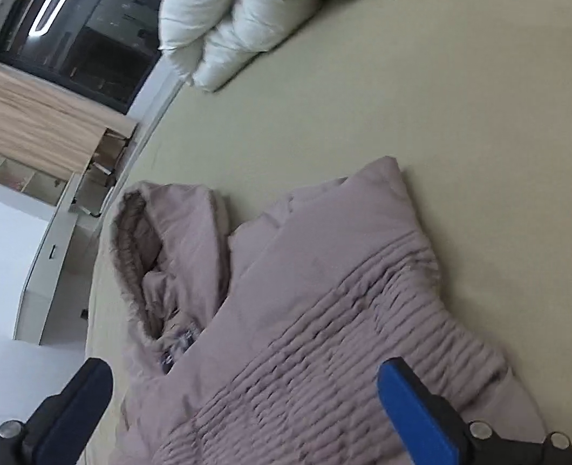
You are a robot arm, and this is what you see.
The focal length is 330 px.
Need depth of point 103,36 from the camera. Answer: about 207.2 cm
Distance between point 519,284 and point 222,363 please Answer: about 20.7 cm
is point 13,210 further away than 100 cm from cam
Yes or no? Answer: yes
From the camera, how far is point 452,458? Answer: about 5.9 cm
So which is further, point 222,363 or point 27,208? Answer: point 27,208
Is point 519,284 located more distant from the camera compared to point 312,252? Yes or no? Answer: no
